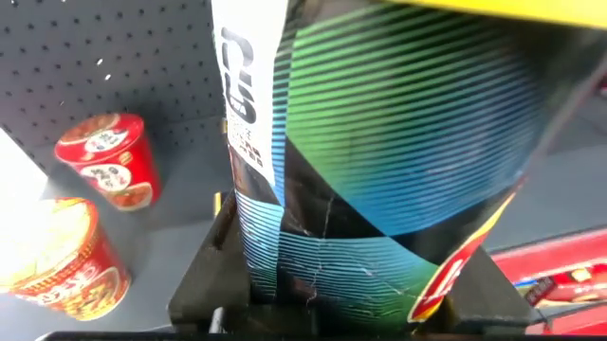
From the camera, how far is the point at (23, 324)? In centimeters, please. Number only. 31.2
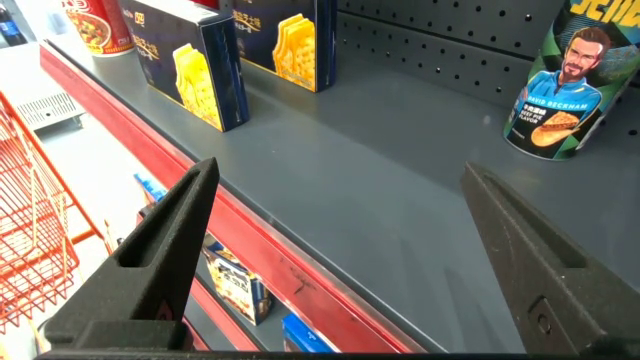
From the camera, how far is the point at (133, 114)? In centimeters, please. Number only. 38.9
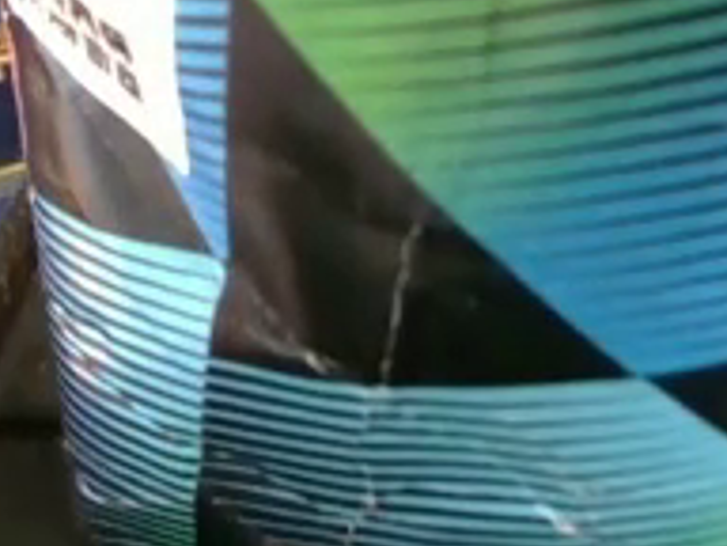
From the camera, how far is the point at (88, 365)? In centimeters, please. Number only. 6.4
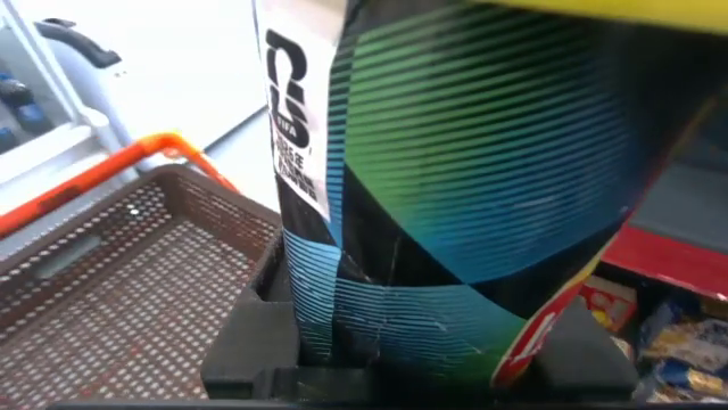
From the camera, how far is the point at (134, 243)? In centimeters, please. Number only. 53.5
